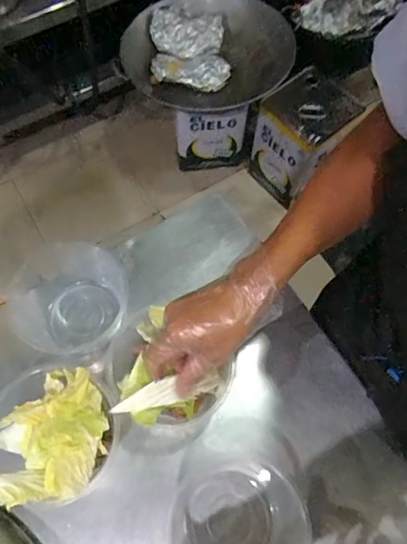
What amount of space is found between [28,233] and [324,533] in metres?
1.181

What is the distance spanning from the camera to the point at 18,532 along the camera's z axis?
523 mm

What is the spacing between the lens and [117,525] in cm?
53.9

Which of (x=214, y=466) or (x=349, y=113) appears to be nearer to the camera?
(x=214, y=466)

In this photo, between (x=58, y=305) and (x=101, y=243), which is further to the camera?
(x=101, y=243)

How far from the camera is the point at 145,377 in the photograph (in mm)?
515

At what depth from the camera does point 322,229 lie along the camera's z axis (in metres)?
0.446

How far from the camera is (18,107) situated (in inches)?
54.64

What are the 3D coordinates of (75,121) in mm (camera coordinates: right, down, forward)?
(-460, -540, 1625)

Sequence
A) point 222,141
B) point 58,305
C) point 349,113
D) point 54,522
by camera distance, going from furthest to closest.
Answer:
point 222,141
point 349,113
point 58,305
point 54,522

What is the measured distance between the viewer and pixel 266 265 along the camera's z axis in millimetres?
450

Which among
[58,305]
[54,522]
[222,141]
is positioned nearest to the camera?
[54,522]

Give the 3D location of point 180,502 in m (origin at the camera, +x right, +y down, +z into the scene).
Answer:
(-0.027, 0.277, 0.545)

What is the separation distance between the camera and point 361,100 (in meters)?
1.377

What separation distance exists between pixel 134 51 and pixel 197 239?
0.981 meters

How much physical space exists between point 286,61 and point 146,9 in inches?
17.30

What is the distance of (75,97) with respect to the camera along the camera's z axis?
1.471 m

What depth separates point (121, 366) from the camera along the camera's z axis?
571mm

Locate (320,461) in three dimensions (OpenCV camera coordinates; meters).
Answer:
(0.148, 0.239, 0.575)

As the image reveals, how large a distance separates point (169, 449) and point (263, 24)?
128.8 centimetres

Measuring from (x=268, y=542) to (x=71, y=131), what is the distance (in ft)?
5.063

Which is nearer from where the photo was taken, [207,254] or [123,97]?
[207,254]

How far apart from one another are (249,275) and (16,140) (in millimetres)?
1356
